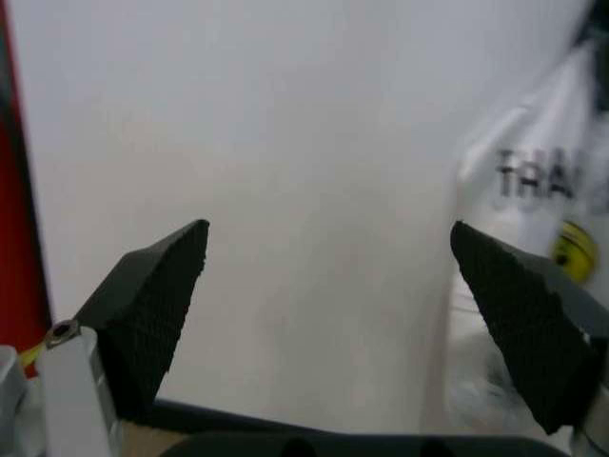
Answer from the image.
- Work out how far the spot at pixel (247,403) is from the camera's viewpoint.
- approximately 56.1 centimetres
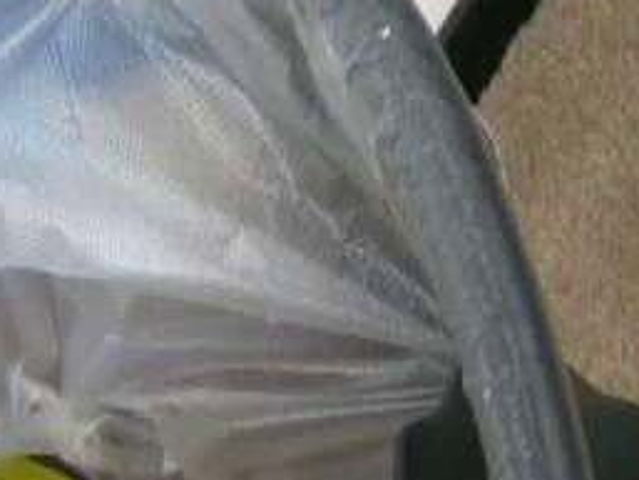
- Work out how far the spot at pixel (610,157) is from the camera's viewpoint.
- approximately 45.8 centimetres
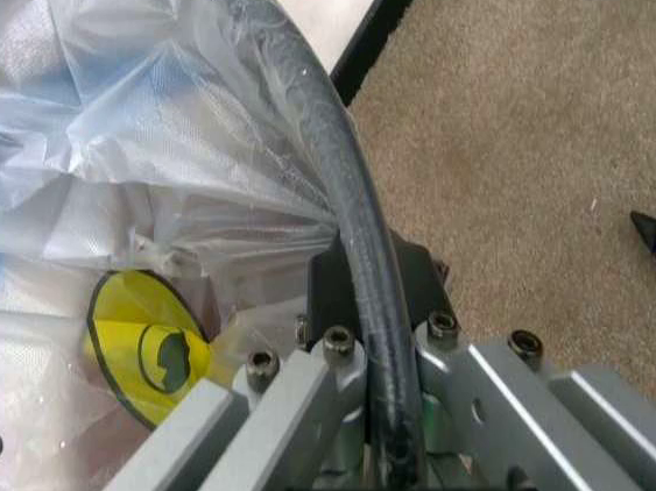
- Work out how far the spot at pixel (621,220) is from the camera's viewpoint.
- approximately 32.8 centimetres
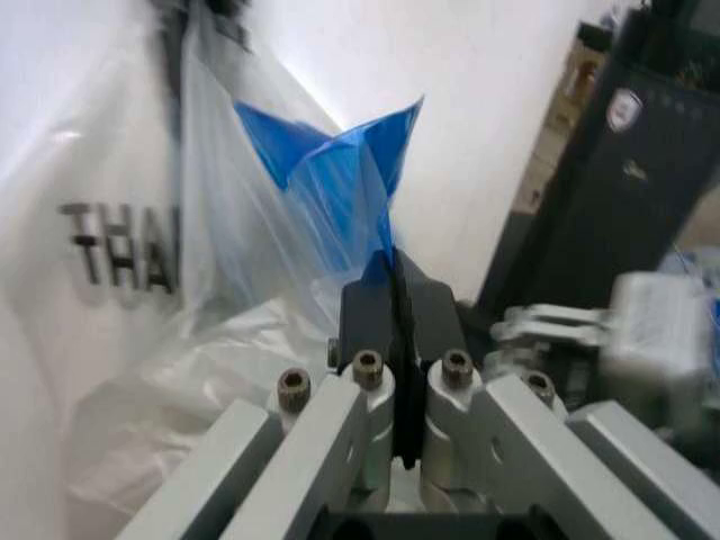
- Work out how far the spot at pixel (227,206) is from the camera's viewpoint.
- approximately 29.9 centimetres
